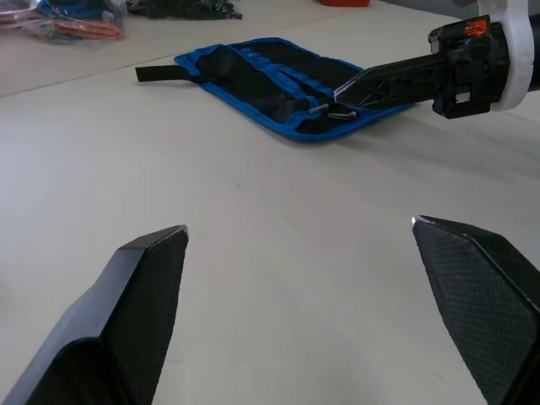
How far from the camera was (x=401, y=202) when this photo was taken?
215mm

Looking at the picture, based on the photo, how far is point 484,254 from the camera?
0.225 ft

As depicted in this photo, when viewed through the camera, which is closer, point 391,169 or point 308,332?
point 308,332

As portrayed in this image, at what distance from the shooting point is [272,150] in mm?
249

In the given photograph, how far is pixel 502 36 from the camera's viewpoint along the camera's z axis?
0.646ft

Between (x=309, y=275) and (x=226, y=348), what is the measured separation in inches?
2.14

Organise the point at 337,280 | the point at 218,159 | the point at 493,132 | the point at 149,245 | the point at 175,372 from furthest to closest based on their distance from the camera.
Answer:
the point at 493,132 > the point at 218,159 > the point at 337,280 > the point at 175,372 > the point at 149,245

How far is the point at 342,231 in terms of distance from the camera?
0.191 metres

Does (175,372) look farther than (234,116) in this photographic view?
No

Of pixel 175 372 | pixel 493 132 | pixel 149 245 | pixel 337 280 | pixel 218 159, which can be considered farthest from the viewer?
pixel 493 132

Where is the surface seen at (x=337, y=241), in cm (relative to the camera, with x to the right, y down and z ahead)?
(3.7, 2.2, 18.5)

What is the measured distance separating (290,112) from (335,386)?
0.207 m

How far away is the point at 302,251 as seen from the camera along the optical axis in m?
0.178

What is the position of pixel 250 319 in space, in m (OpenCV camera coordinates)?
(-0.009, 0.052, 0.146)

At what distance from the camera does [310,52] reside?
40.2 centimetres

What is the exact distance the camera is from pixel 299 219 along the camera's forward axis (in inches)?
7.70

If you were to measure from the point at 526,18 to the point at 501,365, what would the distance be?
21.7 cm

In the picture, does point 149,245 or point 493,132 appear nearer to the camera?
point 149,245

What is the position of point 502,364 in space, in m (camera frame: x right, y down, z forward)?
(0.045, 0.031, 0.063)

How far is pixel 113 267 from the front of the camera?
0.223ft

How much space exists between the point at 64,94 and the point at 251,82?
165 mm

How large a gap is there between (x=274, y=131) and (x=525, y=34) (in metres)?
0.170

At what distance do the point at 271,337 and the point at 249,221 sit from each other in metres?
0.069
